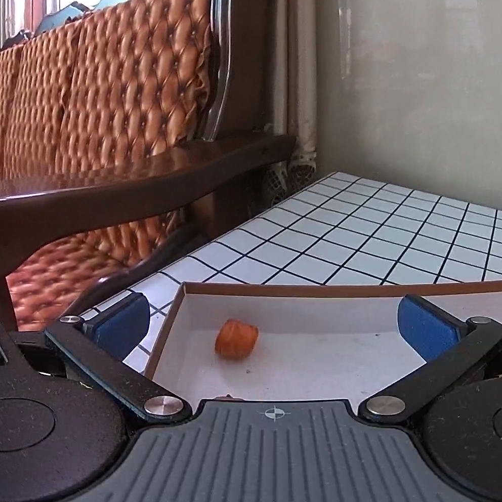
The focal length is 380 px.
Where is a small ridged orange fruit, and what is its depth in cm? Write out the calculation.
Position in the image: (236, 339)
Opposite edges: (217, 335), (254, 348)
Apparent size = sqrt((254 - 217)^2 + (348 - 335)^2) = 39 px
Actual size: about 2.8 cm
Distance from the camera = focal length * actual size / apparent size = 380 * 2.8 / 39 = 27.3 cm
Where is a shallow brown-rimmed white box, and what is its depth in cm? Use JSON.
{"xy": [366, 289], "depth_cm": 26.8}
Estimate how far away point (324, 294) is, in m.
0.27
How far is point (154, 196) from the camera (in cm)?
41.5
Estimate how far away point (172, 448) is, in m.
0.05
